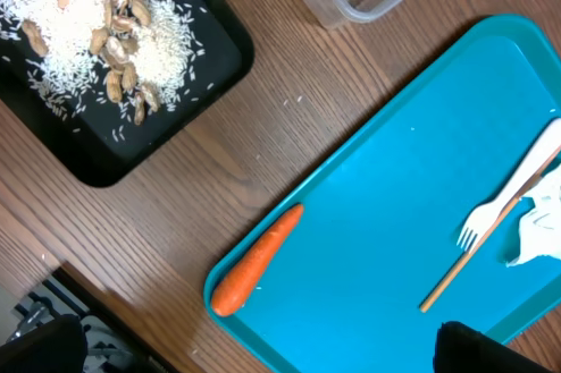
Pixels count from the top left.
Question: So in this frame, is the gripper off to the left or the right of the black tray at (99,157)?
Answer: Right

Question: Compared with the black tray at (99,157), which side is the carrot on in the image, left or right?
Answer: Right

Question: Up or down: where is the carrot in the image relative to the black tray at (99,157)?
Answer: Down

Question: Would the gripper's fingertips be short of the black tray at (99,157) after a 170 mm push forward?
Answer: Yes

